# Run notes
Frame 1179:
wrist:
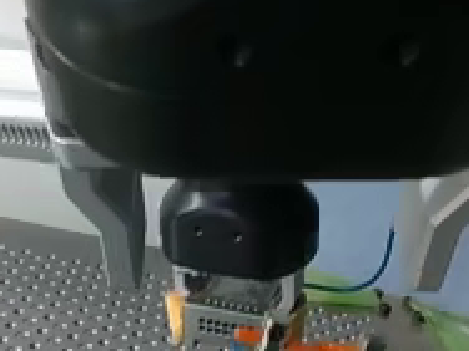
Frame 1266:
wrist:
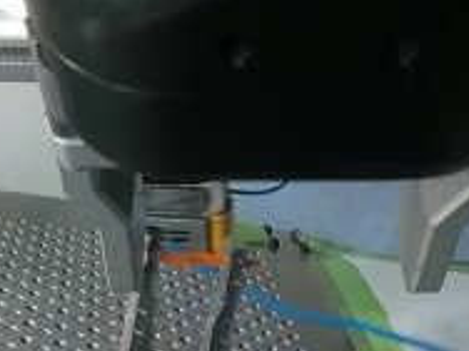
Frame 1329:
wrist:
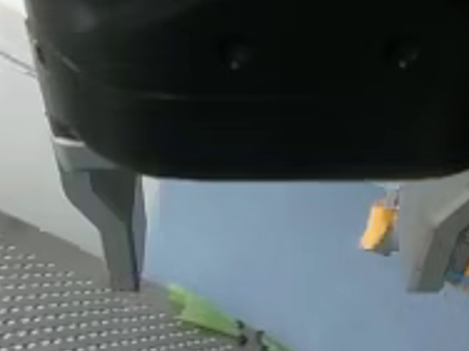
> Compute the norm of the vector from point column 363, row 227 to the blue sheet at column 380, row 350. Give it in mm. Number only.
250
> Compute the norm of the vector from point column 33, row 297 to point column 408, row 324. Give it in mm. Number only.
564
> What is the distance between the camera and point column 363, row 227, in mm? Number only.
1165
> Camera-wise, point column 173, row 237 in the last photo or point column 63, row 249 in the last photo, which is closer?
point column 63, row 249 in the last photo
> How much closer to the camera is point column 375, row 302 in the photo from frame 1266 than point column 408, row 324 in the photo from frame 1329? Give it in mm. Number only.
415
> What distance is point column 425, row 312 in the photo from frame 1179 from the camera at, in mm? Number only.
658
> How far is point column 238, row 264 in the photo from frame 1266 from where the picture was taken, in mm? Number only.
216
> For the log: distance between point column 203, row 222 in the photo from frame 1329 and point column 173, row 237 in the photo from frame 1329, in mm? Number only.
66
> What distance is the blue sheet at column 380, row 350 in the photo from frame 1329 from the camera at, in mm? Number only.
961
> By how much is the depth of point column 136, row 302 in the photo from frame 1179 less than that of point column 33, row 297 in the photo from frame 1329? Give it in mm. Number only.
103
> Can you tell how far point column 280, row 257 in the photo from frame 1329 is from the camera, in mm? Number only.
1018
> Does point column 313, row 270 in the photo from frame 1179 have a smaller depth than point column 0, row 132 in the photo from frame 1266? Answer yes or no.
Yes.
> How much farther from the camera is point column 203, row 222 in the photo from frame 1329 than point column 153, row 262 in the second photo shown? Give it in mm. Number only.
793
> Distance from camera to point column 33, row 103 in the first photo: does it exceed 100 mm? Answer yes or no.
Yes.
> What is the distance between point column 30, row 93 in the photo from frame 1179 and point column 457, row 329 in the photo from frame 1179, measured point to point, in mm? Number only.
496
